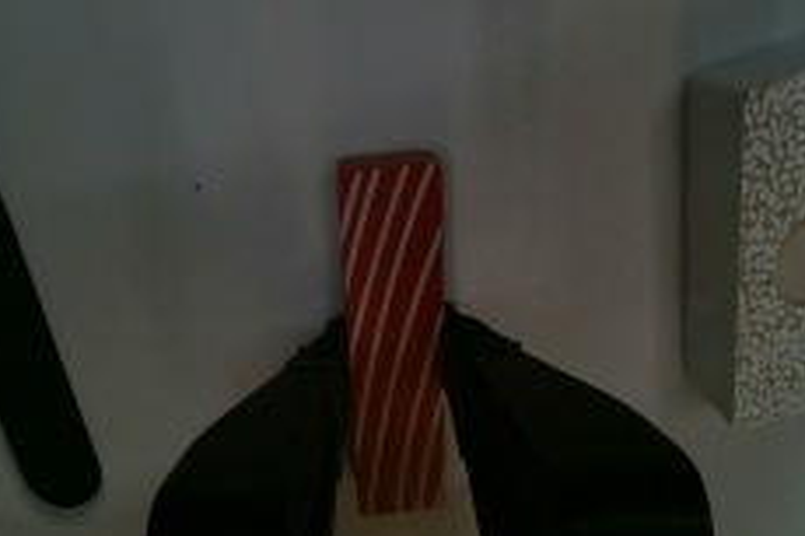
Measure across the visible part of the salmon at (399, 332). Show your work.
True size ≈ 2.0 cm
Endpoints: (351, 332), (439, 332)
Size in the image = 439 - 351 = 88 px
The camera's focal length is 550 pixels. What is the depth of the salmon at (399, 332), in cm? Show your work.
Depth = focal length · true size / size in the image = 550 · 2.0 / 88 = 12.5 cm
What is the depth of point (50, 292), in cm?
13.4
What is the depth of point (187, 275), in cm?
13.6
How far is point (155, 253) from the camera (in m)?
0.13
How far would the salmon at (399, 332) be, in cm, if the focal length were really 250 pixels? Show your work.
Depth = focal length · true size / size in the image = 250 · 2.0 / 88 = 5.7 cm
